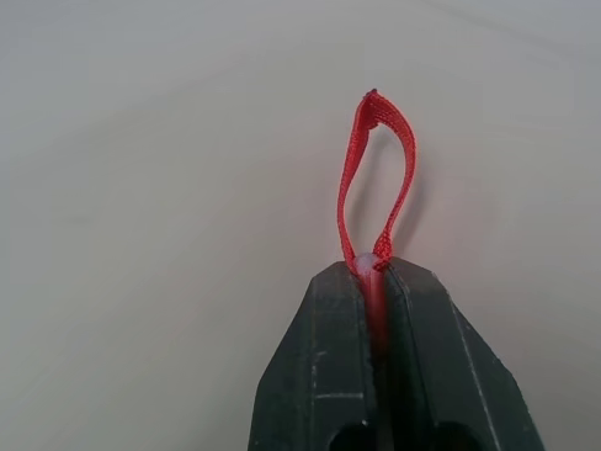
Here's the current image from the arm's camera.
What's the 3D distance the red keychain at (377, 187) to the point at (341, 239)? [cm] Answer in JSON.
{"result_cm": 1.8}
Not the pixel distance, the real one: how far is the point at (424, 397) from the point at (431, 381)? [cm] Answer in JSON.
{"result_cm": 0.2}
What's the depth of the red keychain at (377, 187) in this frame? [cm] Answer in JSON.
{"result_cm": 11.3}
